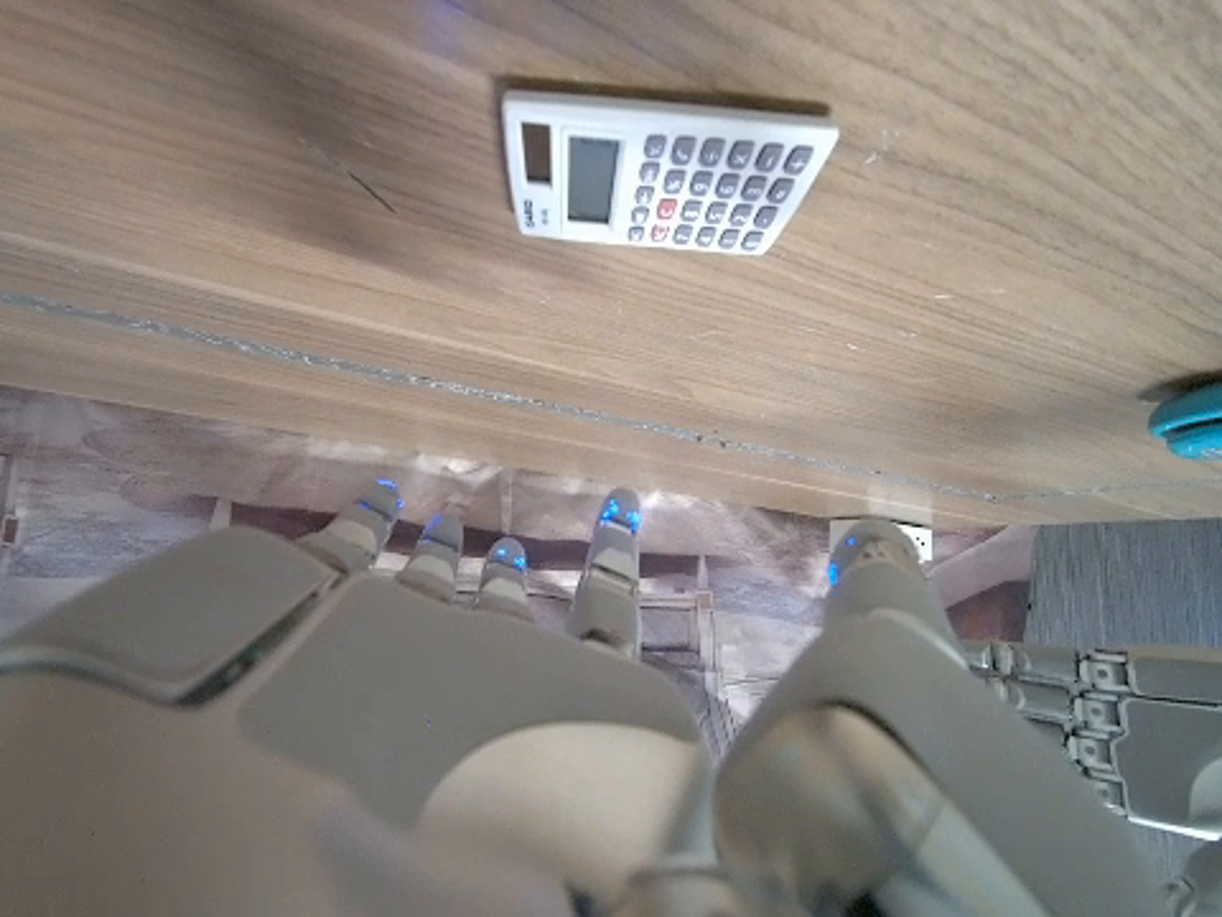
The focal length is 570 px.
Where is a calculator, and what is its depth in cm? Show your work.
Pixel: (647, 174)
Opposite edges: (507, 161), (807, 187)
Apparent span = √((807 − 507)² + (187 − 161)²) = 301 px
Physical span ≈ 8.4 cm
Depth = focal length × physical span ÷ apparent span = 570 × 8.4 ÷ 301 = 15.9 cm
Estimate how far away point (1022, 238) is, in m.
0.18
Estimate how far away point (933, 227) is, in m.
0.18
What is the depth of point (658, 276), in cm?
22.5
